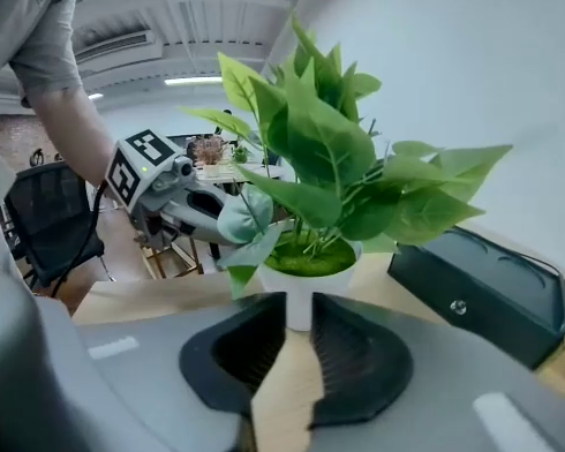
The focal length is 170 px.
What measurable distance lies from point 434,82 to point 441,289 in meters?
0.797

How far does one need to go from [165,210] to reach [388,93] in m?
1.023

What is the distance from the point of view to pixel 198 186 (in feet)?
0.786

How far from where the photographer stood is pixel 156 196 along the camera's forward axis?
0.182 metres

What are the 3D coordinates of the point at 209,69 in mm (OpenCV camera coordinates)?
(-1954, -3850, 3286)

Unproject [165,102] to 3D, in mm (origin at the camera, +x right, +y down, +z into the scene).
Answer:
(-3055, -3039, 3402)

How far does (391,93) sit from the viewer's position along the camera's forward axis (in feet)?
2.021

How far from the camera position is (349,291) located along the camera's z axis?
21.9 cm

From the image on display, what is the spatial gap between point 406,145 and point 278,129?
4.26 inches

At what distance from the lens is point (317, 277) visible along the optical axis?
14.2cm

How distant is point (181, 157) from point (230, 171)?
88.9 centimetres

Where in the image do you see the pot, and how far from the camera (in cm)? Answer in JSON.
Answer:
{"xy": [301, 292], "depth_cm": 15.3}

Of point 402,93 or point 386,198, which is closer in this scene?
point 386,198

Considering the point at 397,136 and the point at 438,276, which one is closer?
the point at 438,276

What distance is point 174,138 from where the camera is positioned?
3.924 m

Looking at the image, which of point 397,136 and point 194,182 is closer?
point 194,182

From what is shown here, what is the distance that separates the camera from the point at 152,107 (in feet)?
11.067

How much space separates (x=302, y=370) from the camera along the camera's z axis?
132mm
